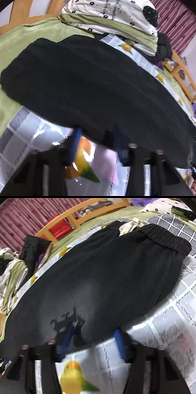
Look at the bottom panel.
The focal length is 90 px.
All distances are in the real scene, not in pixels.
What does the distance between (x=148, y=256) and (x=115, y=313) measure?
0.326 ft

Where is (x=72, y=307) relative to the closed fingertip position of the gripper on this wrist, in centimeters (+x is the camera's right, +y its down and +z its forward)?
(-3.5, -2.5, 1.8)

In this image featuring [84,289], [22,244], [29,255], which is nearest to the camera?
[84,289]

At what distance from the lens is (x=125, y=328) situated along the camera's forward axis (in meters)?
0.108

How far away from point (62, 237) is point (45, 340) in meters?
1.667

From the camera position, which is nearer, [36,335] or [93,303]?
[93,303]

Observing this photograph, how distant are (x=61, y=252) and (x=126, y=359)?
0.468 m

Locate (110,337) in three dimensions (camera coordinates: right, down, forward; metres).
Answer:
(0.017, 0.053, 0.111)

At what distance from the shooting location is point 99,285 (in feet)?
0.453

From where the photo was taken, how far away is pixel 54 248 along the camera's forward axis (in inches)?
26.58

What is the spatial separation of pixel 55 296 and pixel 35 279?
0.378 meters

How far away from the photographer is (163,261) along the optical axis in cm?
10.3

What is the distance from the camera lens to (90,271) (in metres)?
0.156

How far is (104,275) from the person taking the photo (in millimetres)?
141

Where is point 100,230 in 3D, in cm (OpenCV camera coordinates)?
(1.1, -24.3, 28.1)

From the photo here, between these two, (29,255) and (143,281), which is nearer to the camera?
(143,281)

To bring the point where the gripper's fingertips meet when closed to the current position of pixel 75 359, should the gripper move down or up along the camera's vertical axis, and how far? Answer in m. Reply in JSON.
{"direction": "down", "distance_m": 0.051}

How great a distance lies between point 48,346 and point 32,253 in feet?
2.293

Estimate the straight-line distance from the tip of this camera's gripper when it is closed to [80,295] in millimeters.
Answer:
52

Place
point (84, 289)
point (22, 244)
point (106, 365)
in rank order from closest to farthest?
point (106, 365) < point (84, 289) < point (22, 244)

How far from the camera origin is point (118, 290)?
0.395 ft

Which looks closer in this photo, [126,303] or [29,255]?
[126,303]

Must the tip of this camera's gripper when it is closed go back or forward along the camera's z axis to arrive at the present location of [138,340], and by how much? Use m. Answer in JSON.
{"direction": "back", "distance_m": 0.035}

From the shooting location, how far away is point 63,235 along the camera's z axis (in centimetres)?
128.0

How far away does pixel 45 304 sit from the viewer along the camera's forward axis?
0.177 metres

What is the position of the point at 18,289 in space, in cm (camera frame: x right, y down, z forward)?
(-57.7, -5.8, 49.1)
